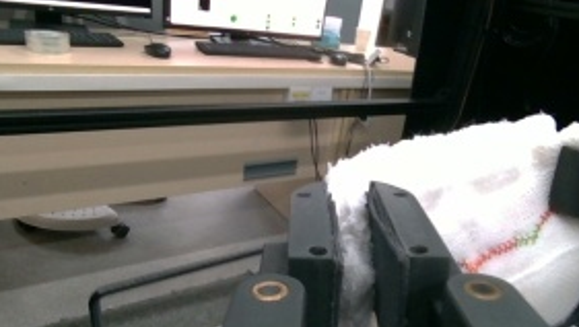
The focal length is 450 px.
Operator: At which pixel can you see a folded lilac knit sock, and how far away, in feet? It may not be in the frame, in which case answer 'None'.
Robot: None
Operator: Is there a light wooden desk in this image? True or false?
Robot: True
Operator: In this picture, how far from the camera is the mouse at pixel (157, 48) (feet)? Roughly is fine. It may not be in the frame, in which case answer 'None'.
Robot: 4
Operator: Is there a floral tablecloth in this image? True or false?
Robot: False
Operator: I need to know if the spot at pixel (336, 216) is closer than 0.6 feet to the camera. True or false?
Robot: True
